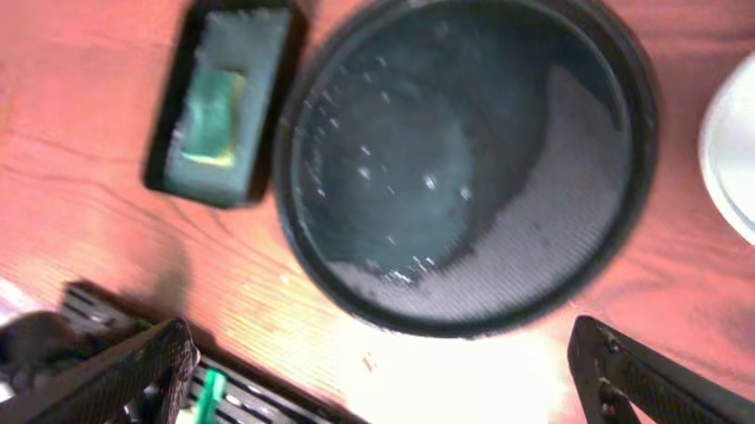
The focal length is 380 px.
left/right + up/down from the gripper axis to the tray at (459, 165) 7.8 cm to the right, 4.0 cm down
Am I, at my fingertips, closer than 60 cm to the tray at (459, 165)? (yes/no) yes
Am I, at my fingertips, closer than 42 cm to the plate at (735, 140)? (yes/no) yes
